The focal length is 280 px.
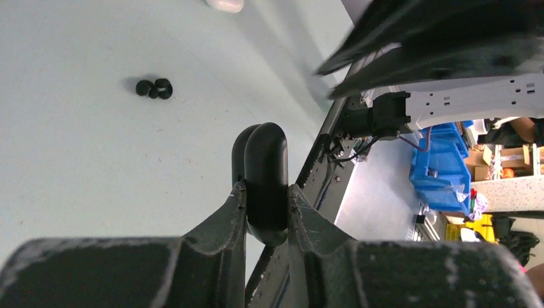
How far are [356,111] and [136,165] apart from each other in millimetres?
454

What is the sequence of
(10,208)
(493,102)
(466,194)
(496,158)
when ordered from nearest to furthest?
(10,208), (493,102), (466,194), (496,158)

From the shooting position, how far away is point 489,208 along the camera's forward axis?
134.93 inches

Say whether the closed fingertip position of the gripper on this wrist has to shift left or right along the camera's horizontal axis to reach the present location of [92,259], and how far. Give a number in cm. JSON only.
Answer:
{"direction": "left", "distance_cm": 2.0}

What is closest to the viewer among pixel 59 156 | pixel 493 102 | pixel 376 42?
pixel 376 42

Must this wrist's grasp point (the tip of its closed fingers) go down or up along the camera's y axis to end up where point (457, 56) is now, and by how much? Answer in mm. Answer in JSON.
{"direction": "up", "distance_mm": 79}

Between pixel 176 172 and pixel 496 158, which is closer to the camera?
pixel 176 172

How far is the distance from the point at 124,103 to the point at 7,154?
0.383ft

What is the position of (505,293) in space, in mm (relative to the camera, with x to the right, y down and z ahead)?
(27, 16, 32)

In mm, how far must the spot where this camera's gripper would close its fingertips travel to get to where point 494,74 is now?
154

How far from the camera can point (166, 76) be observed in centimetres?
36.2

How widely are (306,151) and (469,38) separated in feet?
1.278

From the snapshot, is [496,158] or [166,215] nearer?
[166,215]

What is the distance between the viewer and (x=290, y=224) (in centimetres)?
9.0

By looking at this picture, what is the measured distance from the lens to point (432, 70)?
0.182 meters

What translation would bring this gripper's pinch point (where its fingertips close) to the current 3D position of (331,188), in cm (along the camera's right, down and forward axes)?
(12.3, 5.2, 42.9)

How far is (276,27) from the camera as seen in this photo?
0.511 metres

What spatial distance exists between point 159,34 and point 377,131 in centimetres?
43.0

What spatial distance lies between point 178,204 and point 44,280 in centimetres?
34.6

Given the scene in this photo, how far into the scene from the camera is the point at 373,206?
695mm

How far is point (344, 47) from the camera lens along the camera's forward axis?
0.207 meters

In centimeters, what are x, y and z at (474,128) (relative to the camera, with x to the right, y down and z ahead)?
(95.8, -12.3, 130.8)

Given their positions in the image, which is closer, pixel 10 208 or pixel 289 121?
pixel 10 208

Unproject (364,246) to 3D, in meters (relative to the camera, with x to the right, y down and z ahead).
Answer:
(0.011, 0.011, 0.034)

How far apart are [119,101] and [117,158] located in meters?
0.067

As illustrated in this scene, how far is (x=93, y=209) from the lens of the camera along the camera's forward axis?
296 millimetres

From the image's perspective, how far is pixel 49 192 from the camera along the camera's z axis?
271 millimetres
